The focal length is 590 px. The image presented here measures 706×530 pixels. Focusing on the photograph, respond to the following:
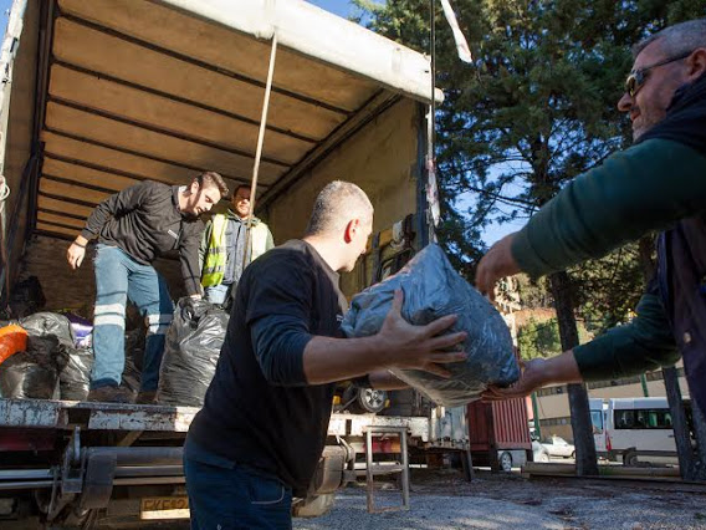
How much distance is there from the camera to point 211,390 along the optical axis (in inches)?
72.4

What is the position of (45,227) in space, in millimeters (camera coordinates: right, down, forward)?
(-4573, -563, 8793)

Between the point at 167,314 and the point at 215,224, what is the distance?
93cm

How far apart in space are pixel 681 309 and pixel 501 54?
13.2 metres

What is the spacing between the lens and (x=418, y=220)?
5111 mm

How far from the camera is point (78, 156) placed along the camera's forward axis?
739 centimetres

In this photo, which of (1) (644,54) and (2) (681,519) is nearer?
(1) (644,54)

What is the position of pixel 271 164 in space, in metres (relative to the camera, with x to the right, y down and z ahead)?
(-1.07, -1.32, 7.77)

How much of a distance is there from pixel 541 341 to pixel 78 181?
37.2 metres

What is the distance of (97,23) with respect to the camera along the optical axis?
5.38m

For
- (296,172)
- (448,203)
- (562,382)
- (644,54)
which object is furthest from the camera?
(448,203)

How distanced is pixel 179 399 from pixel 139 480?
2.19 feet

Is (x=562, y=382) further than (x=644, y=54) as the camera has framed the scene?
Yes

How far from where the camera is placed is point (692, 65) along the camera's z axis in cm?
145

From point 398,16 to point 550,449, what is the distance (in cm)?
2130

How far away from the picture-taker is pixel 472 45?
13028mm

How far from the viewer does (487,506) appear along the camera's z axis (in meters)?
6.42

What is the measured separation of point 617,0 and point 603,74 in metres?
1.69

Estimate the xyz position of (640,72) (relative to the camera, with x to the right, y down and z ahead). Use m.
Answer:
(0.76, -0.51, 1.56)

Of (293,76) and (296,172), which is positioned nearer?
(293,76)

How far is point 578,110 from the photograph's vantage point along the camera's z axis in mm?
11013

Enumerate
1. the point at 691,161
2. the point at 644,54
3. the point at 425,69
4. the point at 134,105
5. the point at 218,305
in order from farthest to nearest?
1. the point at 134,105
2. the point at 425,69
3. the point at 218,305
4. the point at 644,54
5. the point at 691,161

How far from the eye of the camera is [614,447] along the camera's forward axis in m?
22.4
